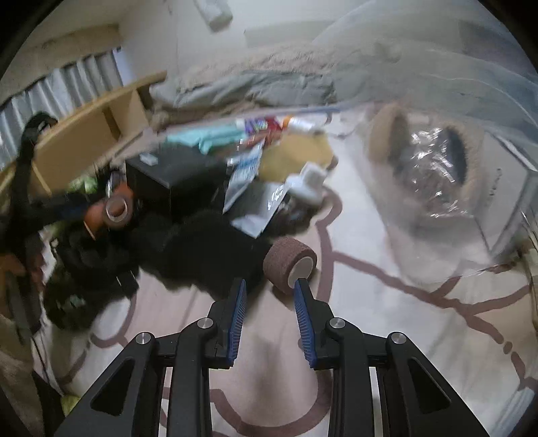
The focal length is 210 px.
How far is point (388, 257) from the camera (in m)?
0.174
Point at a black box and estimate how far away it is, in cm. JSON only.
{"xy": [175, 178], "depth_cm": 19.9}
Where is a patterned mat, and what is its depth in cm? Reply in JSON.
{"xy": [387, 303], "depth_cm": 14.5}
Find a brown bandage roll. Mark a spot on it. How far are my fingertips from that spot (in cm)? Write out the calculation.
Where the fingertips would meet: at (272, 289), depth ≈ 12.9 cm
Brown bandage roll: at (289, 266), depth ≈ 14.9 cm
Ahead = object depth - fingertip depth = 14.9 - 12.9 = 2.0 cm
Right of the fingertips ≈ 1.3 cm
Down from the fingertips ≈ -1.2 cm
Straight-line distance = √(ahead² + right² + down²) = √(2.0² + 1.3² + (-1.2)²) = 2.7 cm
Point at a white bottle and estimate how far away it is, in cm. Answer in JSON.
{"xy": [308, 185], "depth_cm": 23.0}
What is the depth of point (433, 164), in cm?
16.5
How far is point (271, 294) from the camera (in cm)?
17.6
